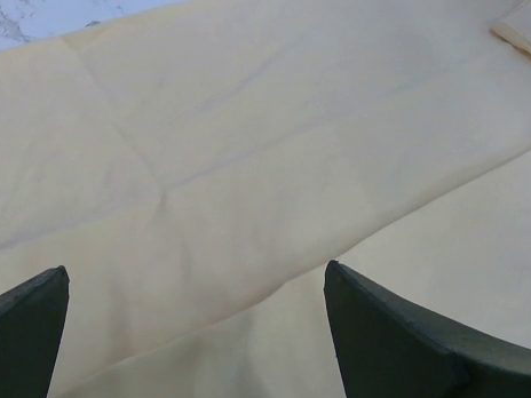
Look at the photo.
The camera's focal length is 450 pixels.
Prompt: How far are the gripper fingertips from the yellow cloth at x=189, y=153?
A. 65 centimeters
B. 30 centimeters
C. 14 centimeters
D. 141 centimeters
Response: C

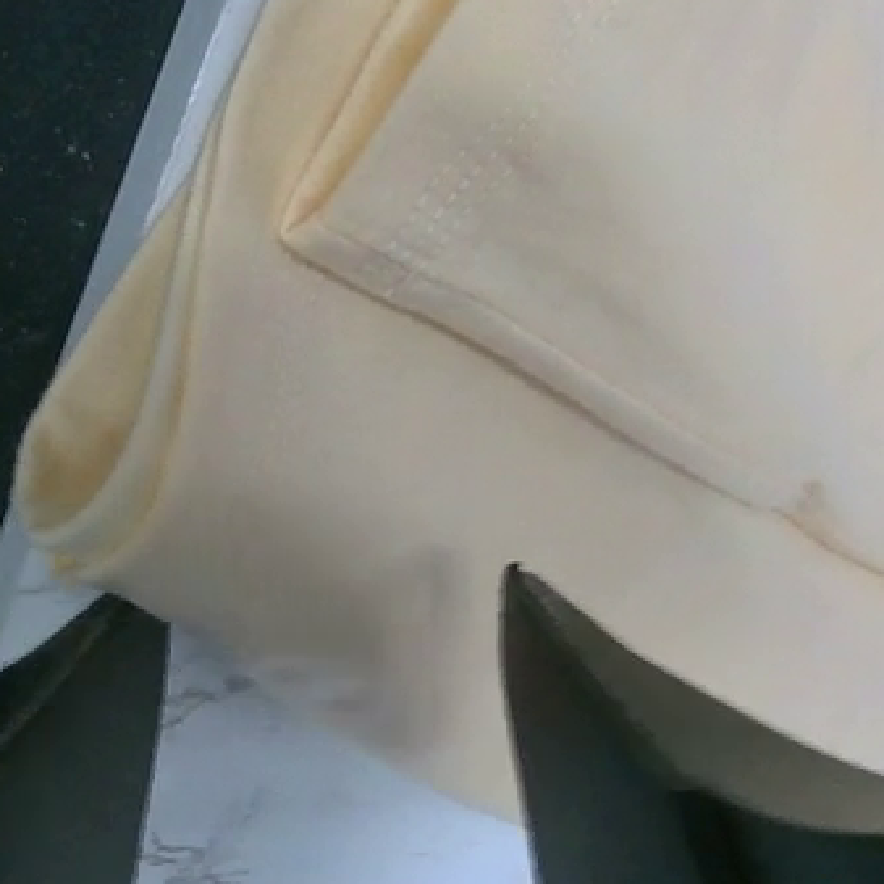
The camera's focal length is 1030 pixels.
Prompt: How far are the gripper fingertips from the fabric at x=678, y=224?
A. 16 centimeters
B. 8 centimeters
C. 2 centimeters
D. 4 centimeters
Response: B

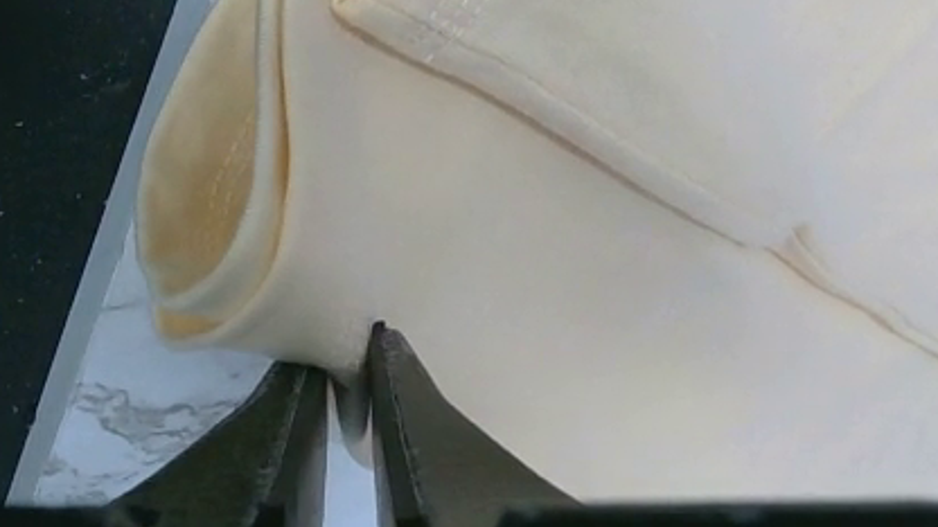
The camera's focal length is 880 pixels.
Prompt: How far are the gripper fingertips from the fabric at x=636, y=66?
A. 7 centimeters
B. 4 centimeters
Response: A

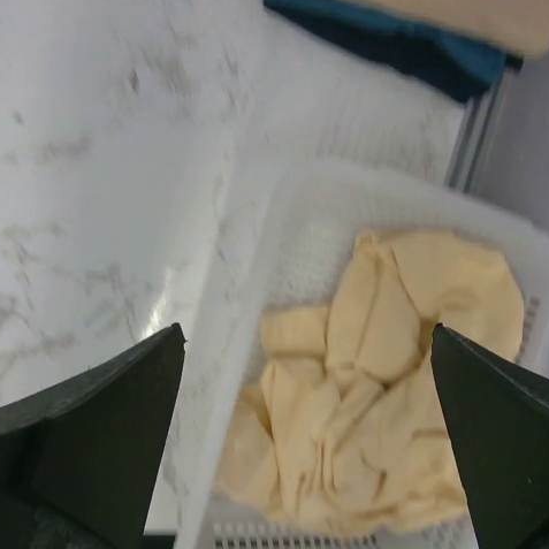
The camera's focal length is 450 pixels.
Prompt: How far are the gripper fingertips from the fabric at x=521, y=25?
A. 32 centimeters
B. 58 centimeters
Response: A

